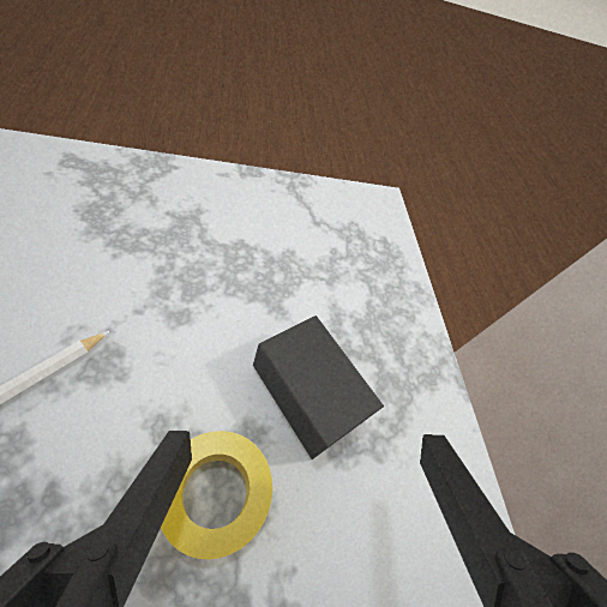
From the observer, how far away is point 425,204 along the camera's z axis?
5.267ft

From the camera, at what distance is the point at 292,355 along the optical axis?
0.200 metres

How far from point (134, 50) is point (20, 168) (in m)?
1.993

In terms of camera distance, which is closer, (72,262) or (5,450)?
(5,450)

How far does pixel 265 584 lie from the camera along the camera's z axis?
0.167m

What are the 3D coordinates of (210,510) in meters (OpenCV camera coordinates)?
(-0.047, 0.106, 0.178)

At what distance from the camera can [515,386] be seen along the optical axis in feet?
2.033

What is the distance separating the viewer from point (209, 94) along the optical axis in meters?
1.702

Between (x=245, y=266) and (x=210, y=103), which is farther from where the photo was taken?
(x=210, y=103)

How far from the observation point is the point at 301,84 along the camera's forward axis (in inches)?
77.48

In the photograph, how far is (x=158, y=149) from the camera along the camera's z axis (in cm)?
140.0

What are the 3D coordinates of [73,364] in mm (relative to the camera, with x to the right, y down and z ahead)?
(-133, 35, 202)

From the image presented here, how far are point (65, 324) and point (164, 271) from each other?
0.069 m

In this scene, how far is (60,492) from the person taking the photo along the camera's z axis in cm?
16.8

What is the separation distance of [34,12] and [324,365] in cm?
253.5

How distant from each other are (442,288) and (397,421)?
1.204 meters
